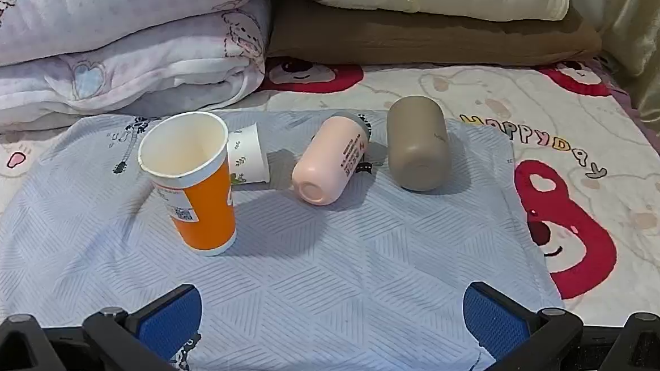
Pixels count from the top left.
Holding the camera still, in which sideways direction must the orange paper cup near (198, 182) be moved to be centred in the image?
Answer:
Right.
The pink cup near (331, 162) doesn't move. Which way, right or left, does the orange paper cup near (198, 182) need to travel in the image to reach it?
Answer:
Right.
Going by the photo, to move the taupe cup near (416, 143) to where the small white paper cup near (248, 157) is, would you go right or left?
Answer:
Left.
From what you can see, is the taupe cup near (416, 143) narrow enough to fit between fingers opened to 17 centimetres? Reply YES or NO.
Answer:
YES.
